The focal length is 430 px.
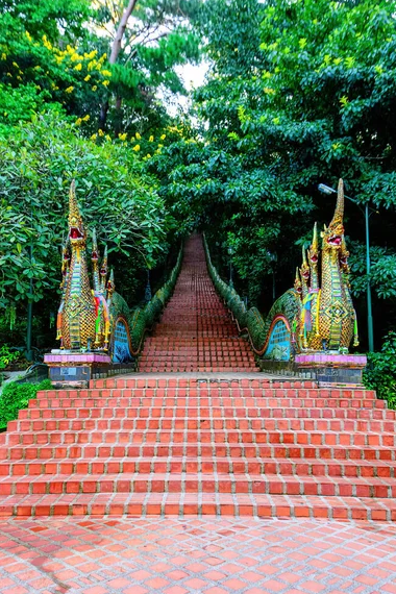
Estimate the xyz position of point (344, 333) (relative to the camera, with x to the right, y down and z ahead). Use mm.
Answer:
(2052, 518, 6041)

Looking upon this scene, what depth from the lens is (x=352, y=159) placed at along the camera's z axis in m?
8.54

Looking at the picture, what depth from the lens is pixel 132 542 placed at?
10.0 feet

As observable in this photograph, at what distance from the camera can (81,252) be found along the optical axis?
20.9 ft

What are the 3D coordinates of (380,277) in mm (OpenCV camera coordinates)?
(3366, -355, 7939)

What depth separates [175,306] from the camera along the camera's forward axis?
15.1 meters

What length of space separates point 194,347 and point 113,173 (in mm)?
4113

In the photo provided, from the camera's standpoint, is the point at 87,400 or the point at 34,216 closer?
the point at 87,400

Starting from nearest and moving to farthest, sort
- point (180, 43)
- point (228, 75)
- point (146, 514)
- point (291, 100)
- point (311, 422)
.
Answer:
1. point (146, 514)
2. point (311, 422)
3. point (291, 100)
4. point (228, 75)
5. point (180, 43)

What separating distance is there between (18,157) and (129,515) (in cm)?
606

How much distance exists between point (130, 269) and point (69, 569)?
1018 cm

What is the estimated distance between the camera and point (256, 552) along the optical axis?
2.86m

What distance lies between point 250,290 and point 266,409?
11.2m

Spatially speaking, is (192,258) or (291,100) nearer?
(291,100)

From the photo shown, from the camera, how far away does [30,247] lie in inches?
297

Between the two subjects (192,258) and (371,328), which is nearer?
(371,328)

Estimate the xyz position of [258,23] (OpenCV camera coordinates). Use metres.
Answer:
(1.59, -7.16, 11.32)

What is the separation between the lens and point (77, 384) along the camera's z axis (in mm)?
5748

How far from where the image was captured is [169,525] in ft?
11.0

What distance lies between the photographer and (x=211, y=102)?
9.72m

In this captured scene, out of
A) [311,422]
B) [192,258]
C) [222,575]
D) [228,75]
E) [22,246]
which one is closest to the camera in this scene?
[222,575]

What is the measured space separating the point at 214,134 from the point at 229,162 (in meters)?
2.38

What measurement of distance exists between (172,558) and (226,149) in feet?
30.9
